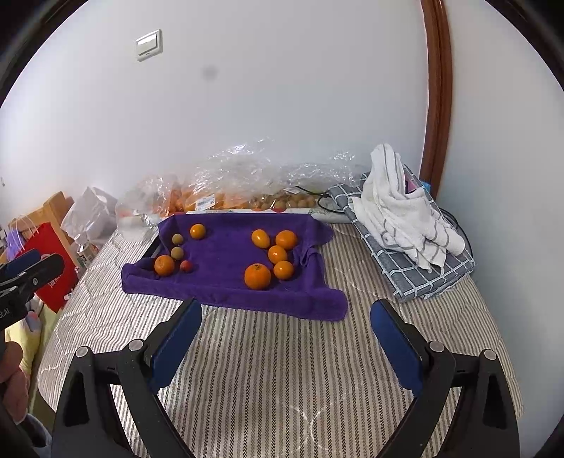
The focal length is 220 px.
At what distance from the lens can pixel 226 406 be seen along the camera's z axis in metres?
0.20

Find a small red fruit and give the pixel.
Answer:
[186,267]

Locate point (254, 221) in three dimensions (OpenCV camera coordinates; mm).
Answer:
(-67, -39, 459)

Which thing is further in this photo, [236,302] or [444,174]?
[444,174]

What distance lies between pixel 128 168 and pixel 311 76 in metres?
0.63

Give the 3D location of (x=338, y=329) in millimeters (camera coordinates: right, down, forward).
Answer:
(73, 125, 280)

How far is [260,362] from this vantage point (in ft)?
0.81

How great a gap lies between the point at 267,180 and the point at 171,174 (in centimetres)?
29.5

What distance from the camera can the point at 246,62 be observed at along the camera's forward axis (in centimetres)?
40.0

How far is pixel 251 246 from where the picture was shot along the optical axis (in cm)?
42.4

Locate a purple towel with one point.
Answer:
(226, 282)

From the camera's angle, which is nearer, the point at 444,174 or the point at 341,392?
the point at 341,392

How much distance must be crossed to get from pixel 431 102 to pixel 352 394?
0.69 m

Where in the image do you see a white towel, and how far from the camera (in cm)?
(405, 211), 33.6 cm

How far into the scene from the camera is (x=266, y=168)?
50.1 cm

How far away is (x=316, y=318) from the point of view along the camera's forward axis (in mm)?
296

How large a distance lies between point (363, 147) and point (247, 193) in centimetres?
33.8

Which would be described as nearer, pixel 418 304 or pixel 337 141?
pixel 418 304

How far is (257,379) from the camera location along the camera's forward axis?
0.752 feet

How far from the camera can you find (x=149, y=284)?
317 millimetres
